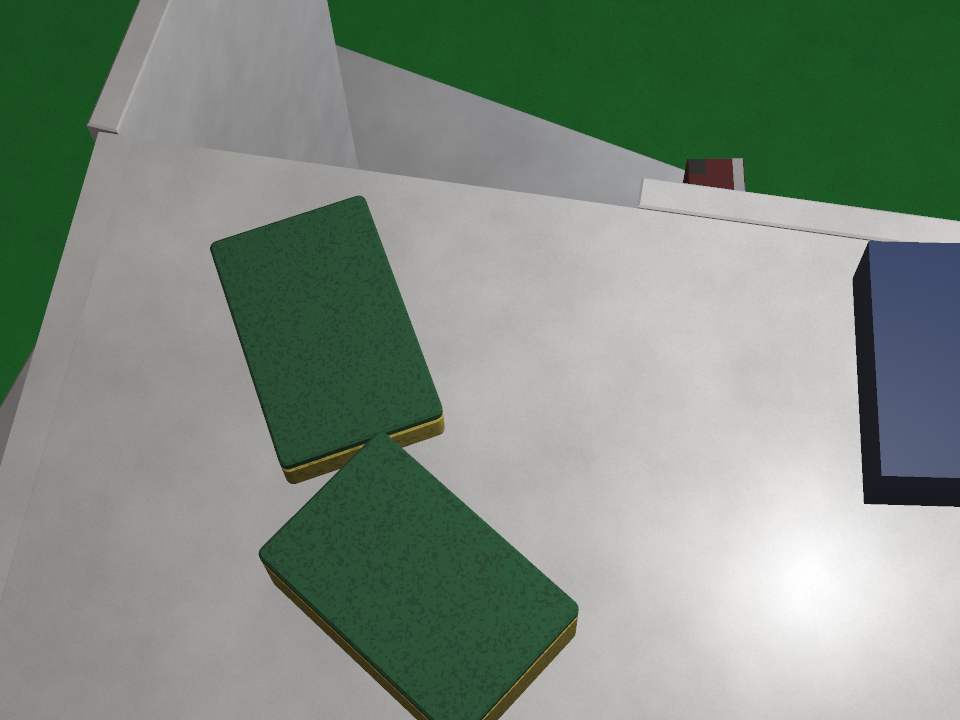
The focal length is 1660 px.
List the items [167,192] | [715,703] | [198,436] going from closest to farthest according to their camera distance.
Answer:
[715,703] < [198,436] < [167,192]

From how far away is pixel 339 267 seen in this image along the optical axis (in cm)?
64.2

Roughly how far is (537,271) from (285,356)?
0.109 meters

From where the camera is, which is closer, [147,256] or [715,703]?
[715,703]

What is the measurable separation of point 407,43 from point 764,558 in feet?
6.000

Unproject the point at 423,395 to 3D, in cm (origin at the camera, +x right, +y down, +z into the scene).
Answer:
(-2.1, 1.3, 62.1)

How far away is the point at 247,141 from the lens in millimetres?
881

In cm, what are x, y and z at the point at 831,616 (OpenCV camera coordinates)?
(12.9, 9.4, 61.0)

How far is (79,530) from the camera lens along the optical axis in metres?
0.630

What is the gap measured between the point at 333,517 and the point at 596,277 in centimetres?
15.3

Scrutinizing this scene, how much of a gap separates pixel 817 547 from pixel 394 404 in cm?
16.7

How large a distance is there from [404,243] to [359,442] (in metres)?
0.097

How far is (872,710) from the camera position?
23.50 inches

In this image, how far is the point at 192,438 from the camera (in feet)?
2.109

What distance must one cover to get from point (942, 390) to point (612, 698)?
165mm

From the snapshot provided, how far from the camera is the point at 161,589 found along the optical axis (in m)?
0.620

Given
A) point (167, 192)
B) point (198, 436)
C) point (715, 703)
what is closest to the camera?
point (715, 703)

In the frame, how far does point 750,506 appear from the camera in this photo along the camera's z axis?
2.057ft

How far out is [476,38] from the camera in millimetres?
2359

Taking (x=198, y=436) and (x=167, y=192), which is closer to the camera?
(x=198, y=436)

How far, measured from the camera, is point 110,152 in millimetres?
691

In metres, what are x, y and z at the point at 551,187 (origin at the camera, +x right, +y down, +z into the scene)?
(0.056, -0.135, 1.297)
